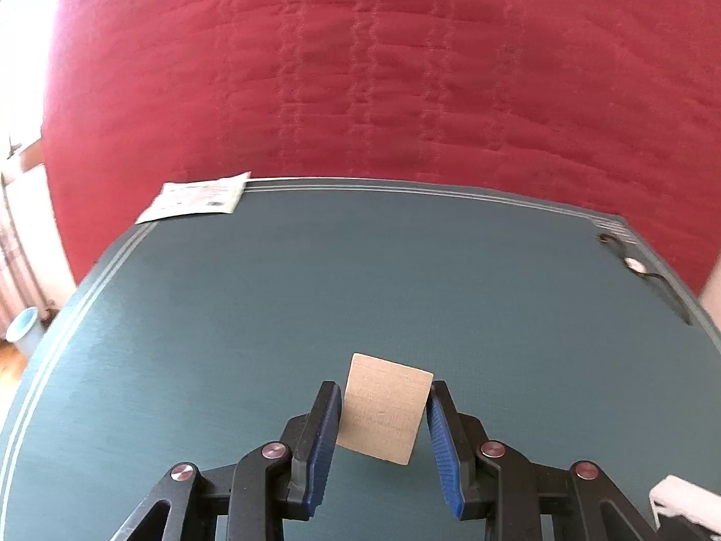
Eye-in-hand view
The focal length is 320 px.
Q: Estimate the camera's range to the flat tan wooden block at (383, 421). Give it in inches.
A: It's about 4.3 in away.
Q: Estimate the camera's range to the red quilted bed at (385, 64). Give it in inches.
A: It's about 13.1 in away.
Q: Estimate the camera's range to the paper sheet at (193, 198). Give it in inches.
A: It's about 13.6 in away.
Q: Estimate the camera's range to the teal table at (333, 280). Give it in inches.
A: It's about 9.9 in away.
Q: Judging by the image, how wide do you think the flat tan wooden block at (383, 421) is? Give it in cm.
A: It measures about 2.9 cm.
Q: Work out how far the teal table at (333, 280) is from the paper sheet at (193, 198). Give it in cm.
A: Best guess: 26.0 cm.
